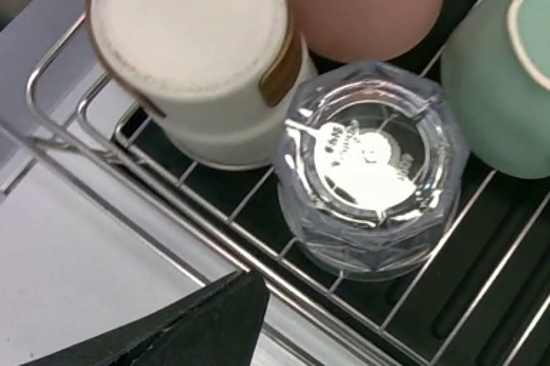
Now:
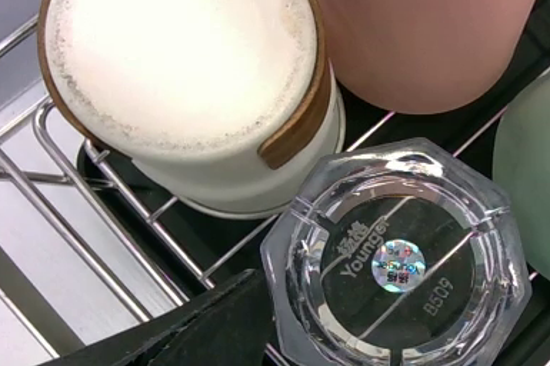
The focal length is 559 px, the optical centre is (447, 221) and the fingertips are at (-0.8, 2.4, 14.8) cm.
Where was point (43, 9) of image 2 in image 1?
[87, 8]
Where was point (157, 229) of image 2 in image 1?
[185, 190]
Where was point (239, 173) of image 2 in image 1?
[247, 110]
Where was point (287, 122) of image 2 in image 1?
[277, 58]
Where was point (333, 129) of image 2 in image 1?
[310, 77]
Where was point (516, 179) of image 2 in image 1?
[460, 92]
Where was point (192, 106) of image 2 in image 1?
[206, 58]
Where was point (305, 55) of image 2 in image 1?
[279, 9]
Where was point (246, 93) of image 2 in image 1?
[242, 42]
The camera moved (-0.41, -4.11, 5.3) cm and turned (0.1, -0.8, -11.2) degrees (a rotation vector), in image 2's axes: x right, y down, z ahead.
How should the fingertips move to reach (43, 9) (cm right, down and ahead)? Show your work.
Same point in image 1: (87, 8)
Lens distortion: small
Corrected for the turn = (87, 8) rotated by (-0.1, 0.8, 11.2) degrees = (146, -54)
Shift in x = 146 - 43 = 103 px
Pixels from centre = 146 - 447 = -301 px
Depth = (focal length × move right - pixels from centre × move ahead) / shift = (559 × (-0.41) - (-301) × 5.3) / 103 = (-229.19 - (-1595.3)) / 103 = 1366.11 / 103 = 13.3 cm
Right of the camera ≈ -9.8 cm
Down from the camera ≈ -5.1 cm
Offset = (right, down, depth) - fingertips = (-9.8, -5.1, 13.3) - (-0.8, 2.4, 14.8) = (-9.0, -7.5, -1.5) cm
Would closing now pinch that exact spot? no
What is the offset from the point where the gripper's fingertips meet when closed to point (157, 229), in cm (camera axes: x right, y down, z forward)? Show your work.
Same point in image 1: (185, 190)
Lens distortion: small
Corrected for the turn = (185, 190) rotated by (-0.1, 0.8, 11.2) degrees = (205, 142)
Shift in y = 142 - 229 = -87 px
Pixels from centre = 142 - 221 = -79 px
Depth = (focal length × move down - pixels from centre × move ahead) / shift = (559 × (-4.11) - (-79) × 5.3) / (-87) = (-2297.49 - (-418.7)) / (-87) = -1878.79 / (-87) = 21.6 cm
Right of the camera = (x - centre x) × depth / focal length = (157 - 447) × 21.6 / 559 = -11.2 cm
Down from the camera = (y - centre y) × depth / focal length = (229 - 221) × 21.6 / 559 = 0.3 cm
Offset = (right, down, depth) - fingertips = (-11.2, 0.3, 21.6) - (-0.8, 2.4, 14.8) = (-10.4, -2.1, 6.8) cm
Would closing now pinch that exact spot? no
